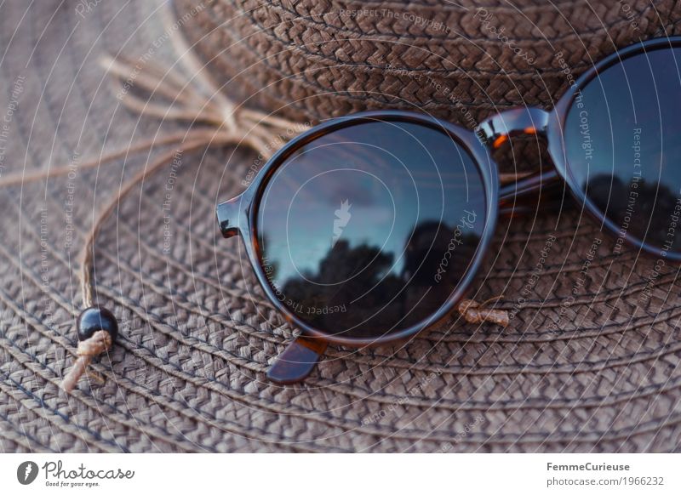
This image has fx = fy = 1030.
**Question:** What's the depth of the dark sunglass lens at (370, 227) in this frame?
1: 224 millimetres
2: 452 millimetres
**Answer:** 1

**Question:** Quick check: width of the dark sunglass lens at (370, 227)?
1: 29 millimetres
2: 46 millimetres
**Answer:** 2

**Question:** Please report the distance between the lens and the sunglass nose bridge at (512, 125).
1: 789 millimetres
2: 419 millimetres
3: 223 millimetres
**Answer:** 3

